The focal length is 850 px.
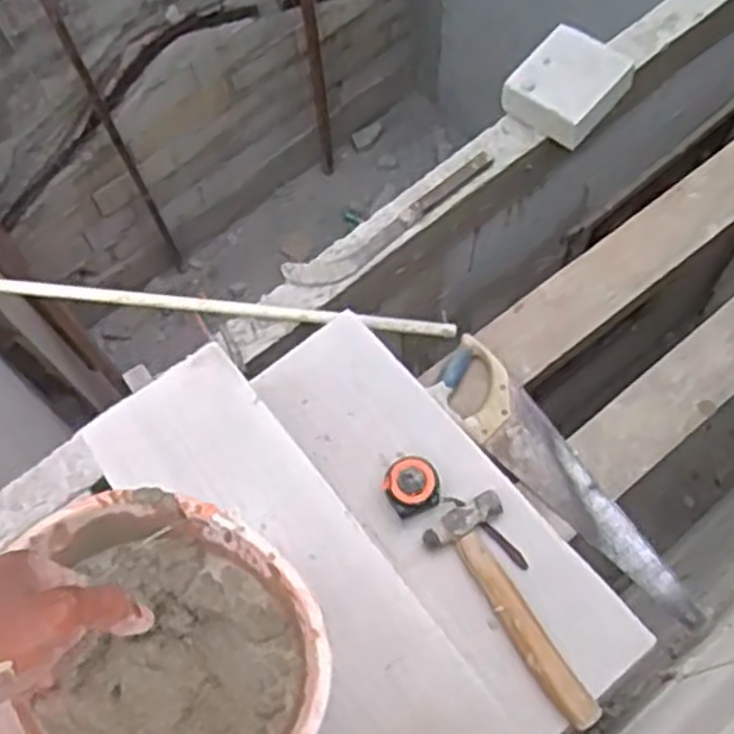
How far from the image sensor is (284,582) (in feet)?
2.17

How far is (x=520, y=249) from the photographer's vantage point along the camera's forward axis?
218.1cm

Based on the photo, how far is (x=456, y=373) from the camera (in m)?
1.34

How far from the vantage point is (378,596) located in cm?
93.9

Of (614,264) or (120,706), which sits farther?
(614,264)

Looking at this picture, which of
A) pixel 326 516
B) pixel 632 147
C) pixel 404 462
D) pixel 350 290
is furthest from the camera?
pixel 632 147

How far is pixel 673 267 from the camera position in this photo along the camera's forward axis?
1.41 meters

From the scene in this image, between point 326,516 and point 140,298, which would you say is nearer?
point 326,516

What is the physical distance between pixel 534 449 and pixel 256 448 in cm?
48.5

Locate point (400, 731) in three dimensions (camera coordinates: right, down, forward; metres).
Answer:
(0.035, 0.381, 0.895)

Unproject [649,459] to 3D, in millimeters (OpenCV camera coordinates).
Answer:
(432, 141, 1304)

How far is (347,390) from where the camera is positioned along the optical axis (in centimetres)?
117.0

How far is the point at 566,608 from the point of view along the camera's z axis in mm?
1055

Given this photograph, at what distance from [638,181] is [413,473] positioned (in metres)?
1.60

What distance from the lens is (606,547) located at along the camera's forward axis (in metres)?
1.23

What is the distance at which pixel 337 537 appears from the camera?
0.96 m

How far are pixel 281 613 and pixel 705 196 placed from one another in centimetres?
113.3

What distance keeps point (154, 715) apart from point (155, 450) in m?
0.39

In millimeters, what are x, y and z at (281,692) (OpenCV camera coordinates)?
(-67, 255, 672)

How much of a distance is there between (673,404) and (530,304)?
0.909 ft

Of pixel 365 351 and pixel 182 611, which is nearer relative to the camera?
pixel 182 611

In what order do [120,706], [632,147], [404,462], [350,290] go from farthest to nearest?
[632,147] → [350,290] → [404,462] → [120,706]

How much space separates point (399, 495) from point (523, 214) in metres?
1.12
